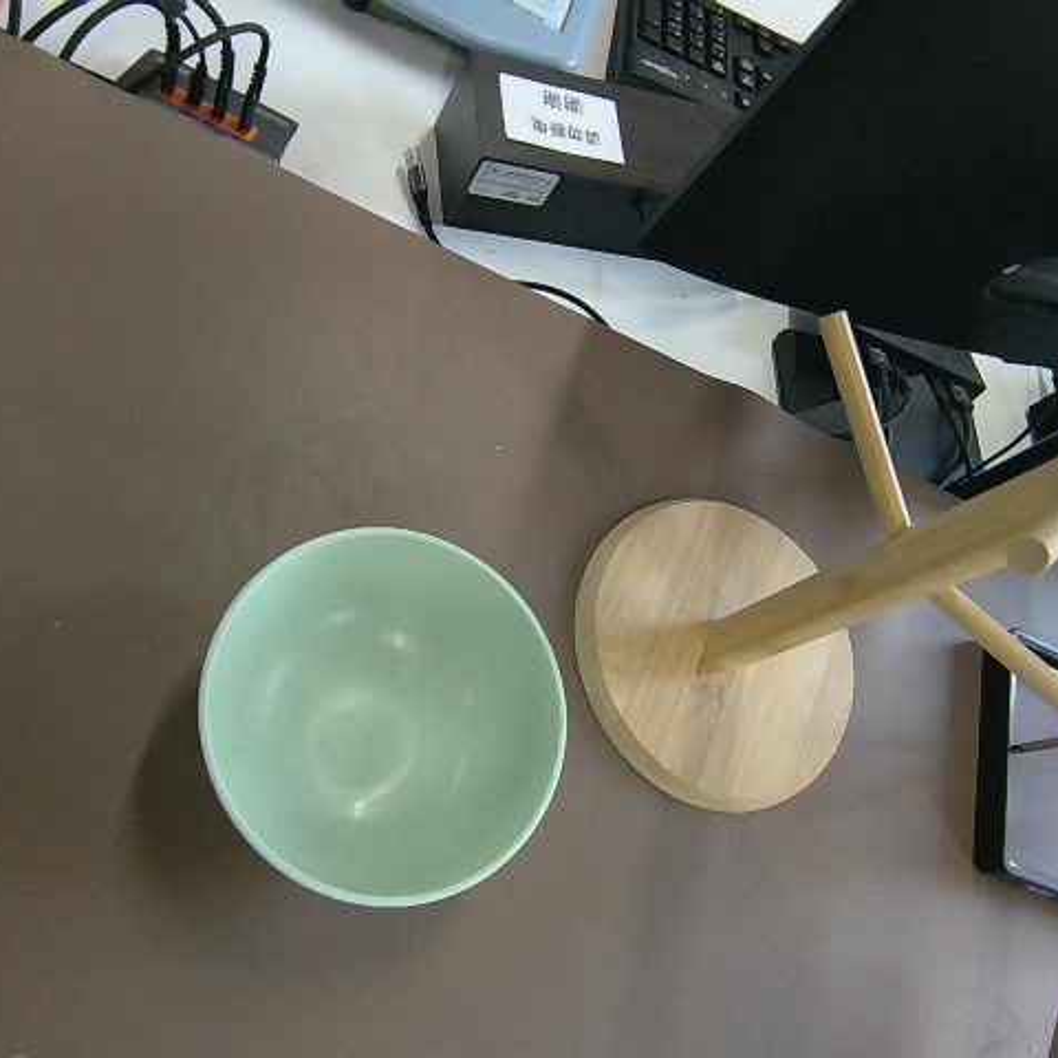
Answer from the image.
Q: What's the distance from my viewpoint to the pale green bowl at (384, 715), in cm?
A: 40.6 cm.
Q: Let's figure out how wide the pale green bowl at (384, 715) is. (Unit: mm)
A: 133 mm.
